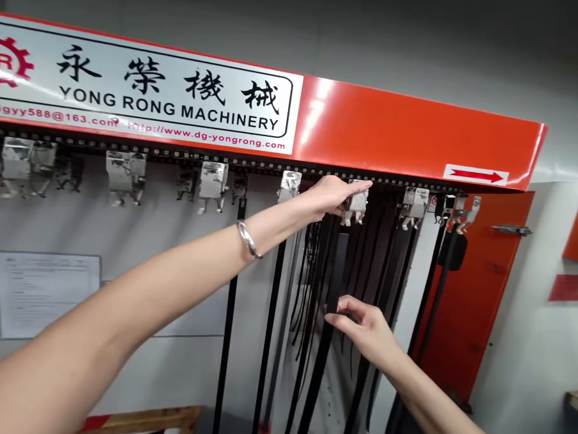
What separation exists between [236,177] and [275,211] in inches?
10.24

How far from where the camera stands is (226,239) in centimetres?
20.7

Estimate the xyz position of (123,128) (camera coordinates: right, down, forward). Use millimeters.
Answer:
(-202, -147, 283)

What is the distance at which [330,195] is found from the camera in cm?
23.4

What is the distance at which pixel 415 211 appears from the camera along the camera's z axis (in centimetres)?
30.1

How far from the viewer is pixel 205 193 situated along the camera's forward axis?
28.0 cm

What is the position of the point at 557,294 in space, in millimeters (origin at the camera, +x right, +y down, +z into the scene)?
(1065, 413, 682)

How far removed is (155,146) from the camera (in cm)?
30.5

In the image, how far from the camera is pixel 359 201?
288mm

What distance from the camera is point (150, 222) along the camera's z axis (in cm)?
58.4

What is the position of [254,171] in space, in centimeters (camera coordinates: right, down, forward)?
(-6.7, -12.3, 42.6)

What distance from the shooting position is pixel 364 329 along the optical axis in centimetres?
25.8

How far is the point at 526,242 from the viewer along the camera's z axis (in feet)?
2.336
